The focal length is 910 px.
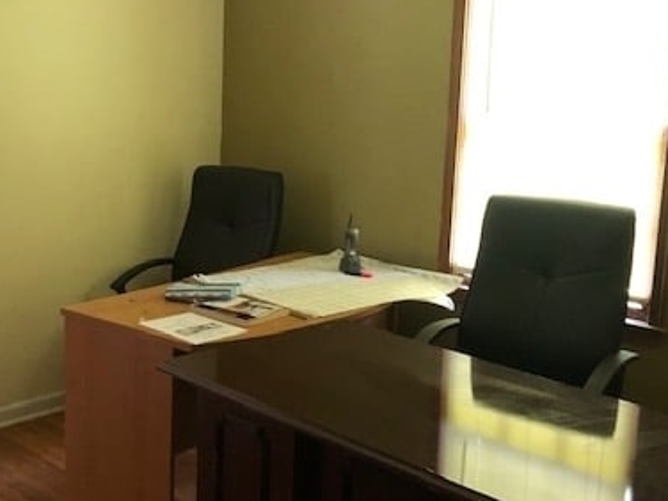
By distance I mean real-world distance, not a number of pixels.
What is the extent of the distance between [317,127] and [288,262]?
656 millimetres

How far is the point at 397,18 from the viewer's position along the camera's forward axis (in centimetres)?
377

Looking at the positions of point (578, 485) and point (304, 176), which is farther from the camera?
point (304, 176)

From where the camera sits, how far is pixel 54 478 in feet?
11.2

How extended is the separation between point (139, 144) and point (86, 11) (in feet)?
2.11

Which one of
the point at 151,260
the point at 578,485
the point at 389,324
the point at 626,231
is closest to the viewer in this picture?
the point at 578,485

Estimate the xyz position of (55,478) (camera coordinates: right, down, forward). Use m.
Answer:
(-1.06, 0.87, 3.40)

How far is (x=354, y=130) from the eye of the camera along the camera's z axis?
3.98 metres

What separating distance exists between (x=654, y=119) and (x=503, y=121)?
58cm

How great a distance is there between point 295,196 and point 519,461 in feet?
8.47

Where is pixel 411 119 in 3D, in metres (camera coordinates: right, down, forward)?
(0.32, -0.54, 3.78)

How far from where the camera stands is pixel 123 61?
4058 millimetres

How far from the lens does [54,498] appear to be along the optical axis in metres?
3.25

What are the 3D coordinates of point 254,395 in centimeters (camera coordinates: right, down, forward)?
(-19, 34, 215)

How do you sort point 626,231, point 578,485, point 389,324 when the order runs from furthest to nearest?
point 389,324 > point 626,231 > point 578,485

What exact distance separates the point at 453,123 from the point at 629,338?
1.05 meters

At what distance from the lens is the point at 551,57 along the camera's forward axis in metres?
3.35

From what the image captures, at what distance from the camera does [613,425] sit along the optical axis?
2.05m

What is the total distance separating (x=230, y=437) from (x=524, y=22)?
6.32 ft

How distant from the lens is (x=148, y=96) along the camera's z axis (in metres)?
4.18

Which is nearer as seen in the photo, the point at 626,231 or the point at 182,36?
the point at 626,231

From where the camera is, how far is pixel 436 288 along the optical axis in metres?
3.47

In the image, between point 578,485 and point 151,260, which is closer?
point 578,485
